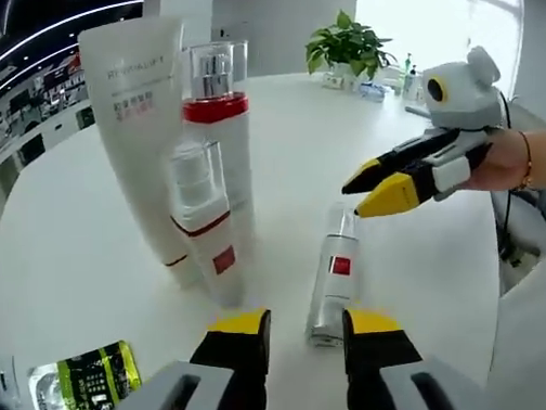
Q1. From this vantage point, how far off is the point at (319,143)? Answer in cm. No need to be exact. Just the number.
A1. 39

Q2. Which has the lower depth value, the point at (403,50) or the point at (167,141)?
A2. point at (167,141)

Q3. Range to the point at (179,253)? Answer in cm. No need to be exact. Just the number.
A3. 15

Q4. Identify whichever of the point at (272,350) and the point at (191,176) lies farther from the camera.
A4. point at (272,350)

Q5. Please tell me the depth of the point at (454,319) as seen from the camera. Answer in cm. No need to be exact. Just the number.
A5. 13

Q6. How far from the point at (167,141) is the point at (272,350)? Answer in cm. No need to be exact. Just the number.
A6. 14

